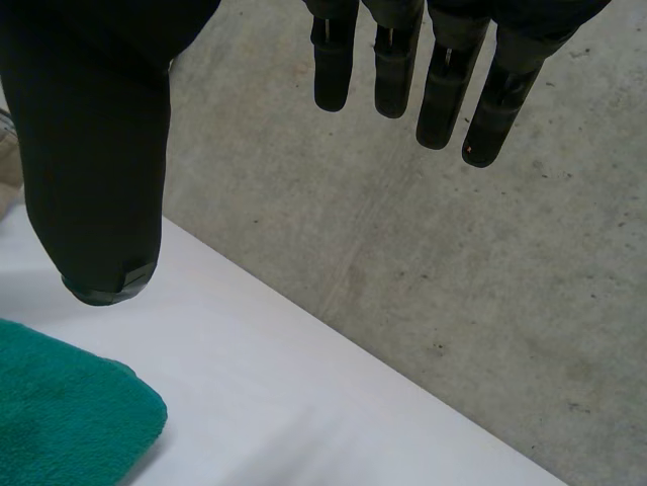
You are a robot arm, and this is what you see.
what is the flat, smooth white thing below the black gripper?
it looks like a white tabletop.
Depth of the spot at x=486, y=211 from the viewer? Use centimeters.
63.0
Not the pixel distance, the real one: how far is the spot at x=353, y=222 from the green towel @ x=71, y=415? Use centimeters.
53.5
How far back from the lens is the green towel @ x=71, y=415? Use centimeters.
26.3
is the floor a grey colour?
yes, it's grey
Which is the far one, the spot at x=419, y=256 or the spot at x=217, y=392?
spot at x=419, y=256
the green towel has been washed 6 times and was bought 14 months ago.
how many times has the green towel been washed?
6 times
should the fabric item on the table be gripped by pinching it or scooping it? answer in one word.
pinching
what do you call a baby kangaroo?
a joey
